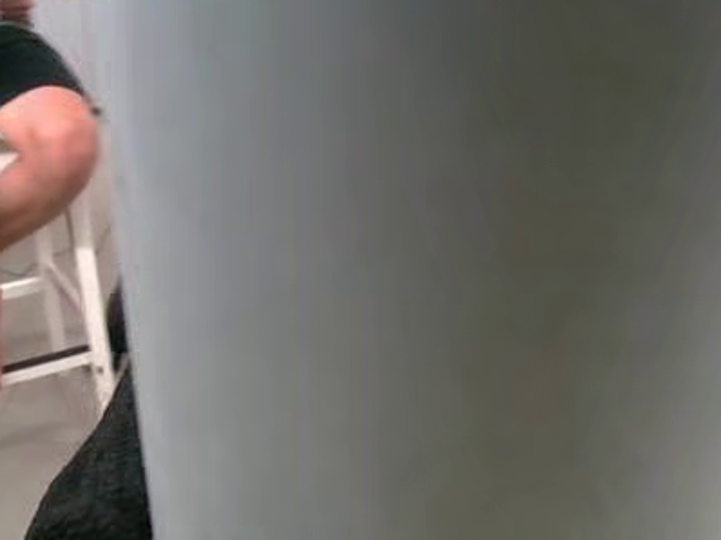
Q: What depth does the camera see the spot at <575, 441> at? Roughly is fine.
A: Looks like 5 cm.
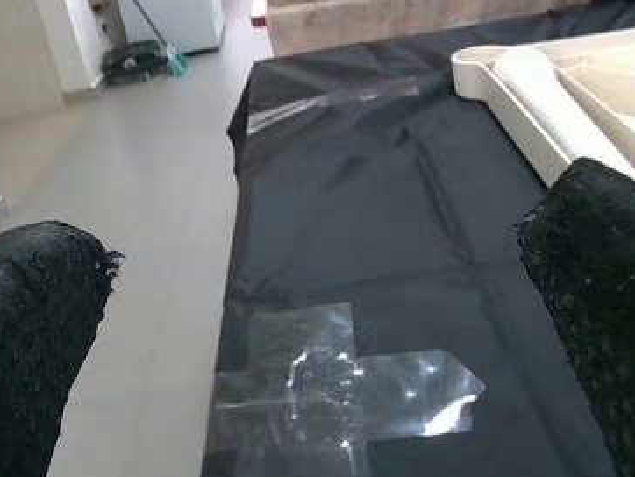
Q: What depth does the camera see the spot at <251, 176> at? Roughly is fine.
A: Looks like 59 cm.
